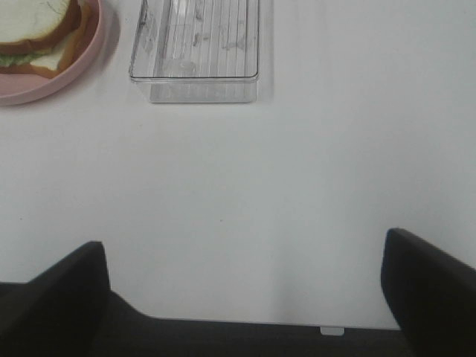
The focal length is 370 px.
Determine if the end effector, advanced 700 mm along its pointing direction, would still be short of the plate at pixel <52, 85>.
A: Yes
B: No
B
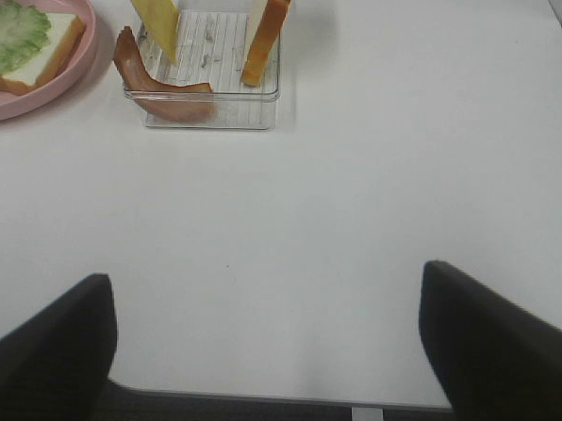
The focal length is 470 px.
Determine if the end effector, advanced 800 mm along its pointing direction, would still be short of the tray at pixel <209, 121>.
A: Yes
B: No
B
